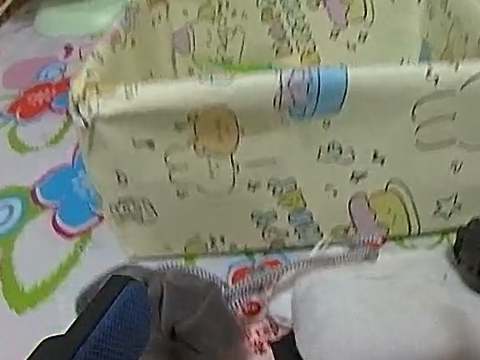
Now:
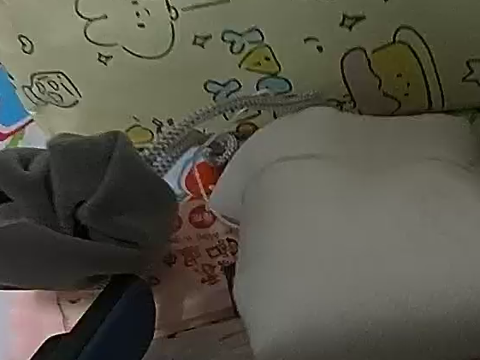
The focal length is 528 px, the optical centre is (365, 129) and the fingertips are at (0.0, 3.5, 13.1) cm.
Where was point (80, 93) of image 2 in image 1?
[157, 214]
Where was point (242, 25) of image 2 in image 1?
[282, 176]
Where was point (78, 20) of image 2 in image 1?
[165, 166]
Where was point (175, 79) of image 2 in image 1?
[231, 209]
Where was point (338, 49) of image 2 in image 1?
[347, 194]
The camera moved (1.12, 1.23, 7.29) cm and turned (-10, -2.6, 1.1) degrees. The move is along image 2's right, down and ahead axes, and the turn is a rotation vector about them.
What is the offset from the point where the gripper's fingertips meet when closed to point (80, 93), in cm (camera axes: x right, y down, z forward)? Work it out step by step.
Same point in image 1: (157, 214)
Lens distortion: too large to triangulate
Depth by eye ~ 15.3 cm
Right of the camera ~ -9.3 cm
Down from the camera ~ -1.2 cm
From the fingertips = (right, down, depth) - fingertips = (-9.3, -1.2, 15.3) - (0.0, 3.5, 13.1) = (-9.3, -4.7, 2.2) cm
Between the fingers? no
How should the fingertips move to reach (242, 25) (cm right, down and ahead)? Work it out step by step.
Same point in image 1: (282, 176)
Lens distortion: small
With the camera's turn undone = (282, 176) rotated by (10, 2.6, -1.1) degrees = (307, 85)
Disparity in x = 307 - 242 = 65 px
Pixels from centre = 307 - 365 = -58 px
Depth = (focal length * move right - pixels from centre * move ahead) / disparity = (528 * 1.12 - (-58) * 7.29) / 65 = (591.36 - (-422.82)) / 65 = 1014.18 / 65 = 15.6 cm
Right of the camera ~ -3.7 cm
Down from the camera ~ -3.2 cm
From the fingertips = (right, down, depth) - fingertips = (-3.7, -3.2, 15.6) - (0.0, 3.5, 13.1) = (-3.7, -6.7, 2.5) cm
Between the fingers? no
